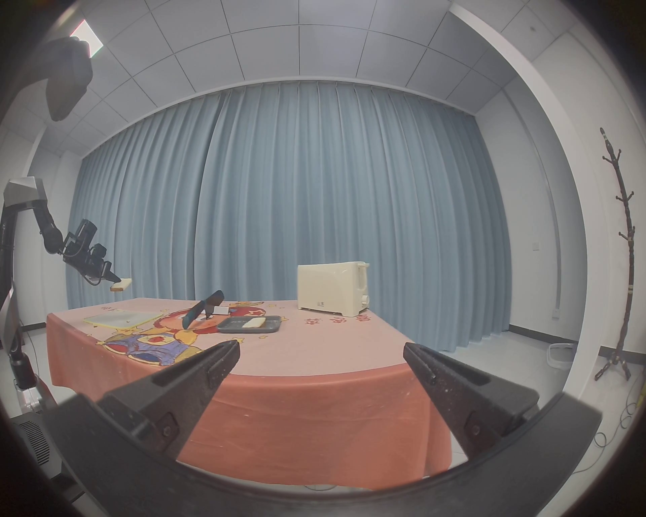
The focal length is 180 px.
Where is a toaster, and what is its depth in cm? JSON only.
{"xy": [330, 288], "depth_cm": 52.8}
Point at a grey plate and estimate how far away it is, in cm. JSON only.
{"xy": [232, 325], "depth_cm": 39.7}
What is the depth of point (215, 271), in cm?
123.4
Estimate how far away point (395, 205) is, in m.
1.347
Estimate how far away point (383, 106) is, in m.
1.399
